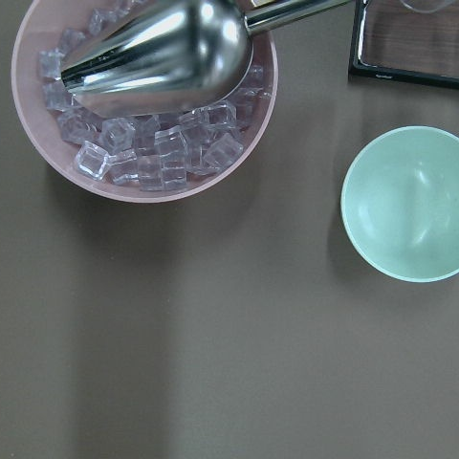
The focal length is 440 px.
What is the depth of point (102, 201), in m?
0.423
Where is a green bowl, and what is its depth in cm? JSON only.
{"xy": [419, 201], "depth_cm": 43.0}
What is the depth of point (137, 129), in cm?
36.9
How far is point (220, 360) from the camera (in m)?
0.420
